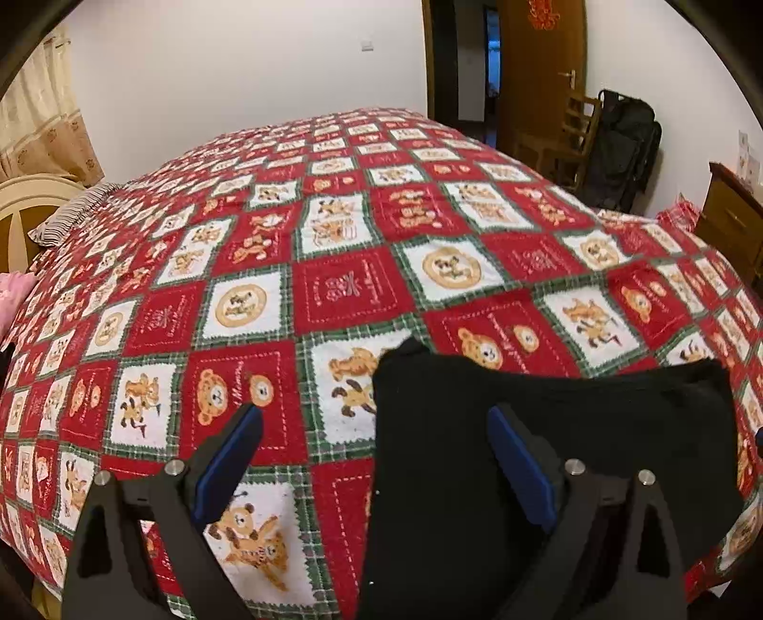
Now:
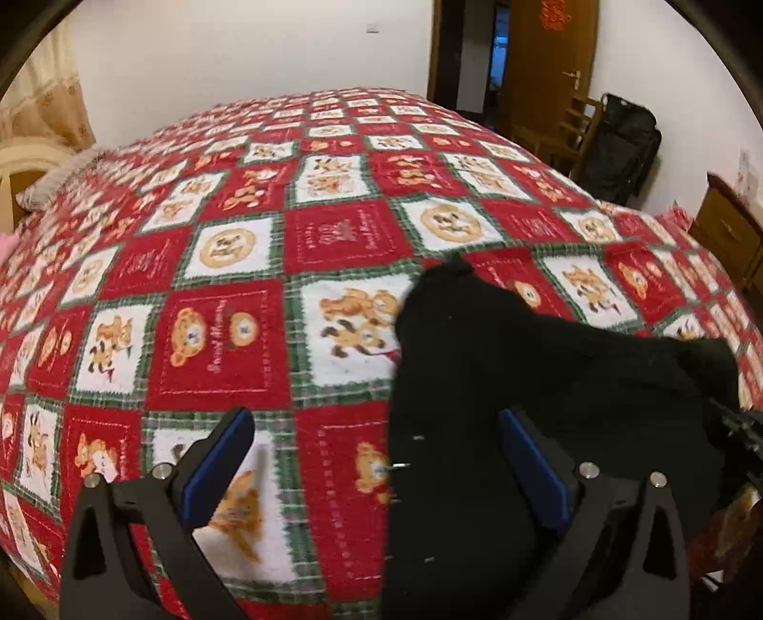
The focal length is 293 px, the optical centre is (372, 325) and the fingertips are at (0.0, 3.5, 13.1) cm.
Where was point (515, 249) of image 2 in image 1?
[514, 291]
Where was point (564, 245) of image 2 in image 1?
[565, 279]
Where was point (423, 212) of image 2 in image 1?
[425, 258]
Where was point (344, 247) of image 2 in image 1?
[349, 303]
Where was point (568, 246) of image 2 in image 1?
[569, 279]
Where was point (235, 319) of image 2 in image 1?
[253, 381]
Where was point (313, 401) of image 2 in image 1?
[327, 457]
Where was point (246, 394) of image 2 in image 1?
[268, 451]
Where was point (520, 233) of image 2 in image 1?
[520, 271]
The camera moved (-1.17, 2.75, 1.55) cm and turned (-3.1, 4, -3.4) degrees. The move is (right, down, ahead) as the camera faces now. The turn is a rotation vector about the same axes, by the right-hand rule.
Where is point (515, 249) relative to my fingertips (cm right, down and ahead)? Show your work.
In image 1: (514, 291)
Lens distortion: too large to triangulate
Depth ≈ 20.6 cm
Right of the camera ≈ 11.2 cm
Down from the camera ≈ -6.0 cm
Offset = (right, down, depth) - fingertips = (11.2, -6.0, 20.6) - (0.0, 3.5, 13.1) = (11.2, -9.5, 7.5) cm
If I closed now, would that point be between the fingertips? no
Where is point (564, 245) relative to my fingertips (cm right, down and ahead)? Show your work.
In image 1: (565, 279)
Lens distortion: too large to triangulate
Depth ≈ 20.8 cm
Right of the camera ≈ 16.7 cm
Down from the camera ≈ -7.0 cm
Offset = (right, down, depth) - fingertips = (16.7, -7.0, 20.8) - (0.0, 3.5, 13.1) = (16.7, -10.5, 7.7) cm
If I closed now, would that point be between the fingertips? no
